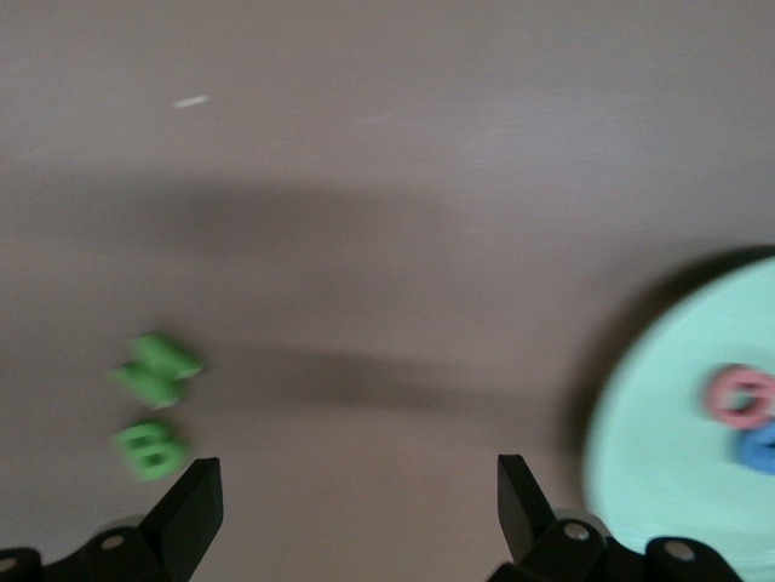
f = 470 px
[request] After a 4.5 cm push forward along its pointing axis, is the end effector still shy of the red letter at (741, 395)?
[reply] yes
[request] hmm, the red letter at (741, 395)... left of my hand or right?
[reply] right
